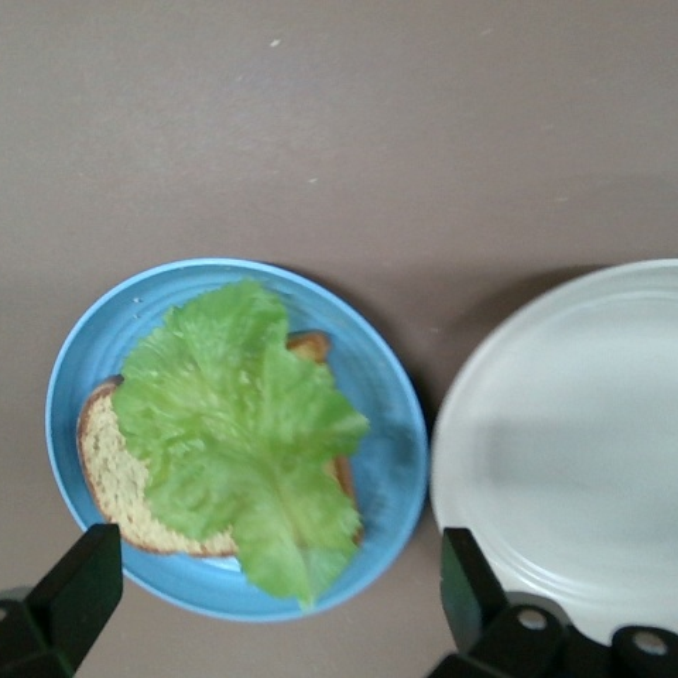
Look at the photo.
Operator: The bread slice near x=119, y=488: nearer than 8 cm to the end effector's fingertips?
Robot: No
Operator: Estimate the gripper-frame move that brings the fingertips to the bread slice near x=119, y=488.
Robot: Left by 9.1 cm, then down by 2.7 cm, then forward by 11.0 cm
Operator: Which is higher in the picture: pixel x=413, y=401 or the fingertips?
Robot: Pixel x=413, y=401
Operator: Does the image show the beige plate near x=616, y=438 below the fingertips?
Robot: No
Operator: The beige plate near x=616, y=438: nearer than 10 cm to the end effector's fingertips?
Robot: No
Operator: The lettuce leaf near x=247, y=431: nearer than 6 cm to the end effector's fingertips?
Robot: No
